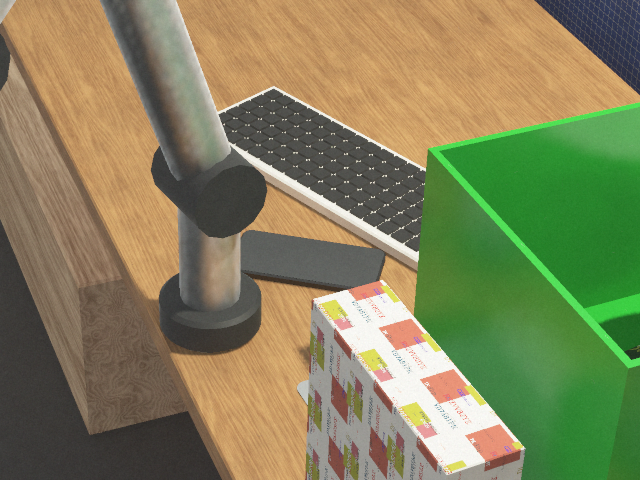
From the camera's point of view, which is nearer: the surface at (453, 228) or the surface at (290, 216)?
the surface at (453, 228)
How far is it from the phone located at (308, 261) over to the surface at (56, 109)? Measure in meters.
0.40 metres
distance camera the phone located at (308, 261)
Measure in meters.
1.49 metres
How far is the surface at (337, 192) from where the picture was taken? Measure in meters.
1.57 metres
how much further is the surface at (414, 229) than the surface at (223, 213) from the cam
Measure in meters.
0.22 metres
Could you estimate how far the surface at (56, 109) is from the camera? Measure in meters.
1.72 metres
How much distance separates the camera from the surface at (382, 251)? Measure in meters.
1.51 metres
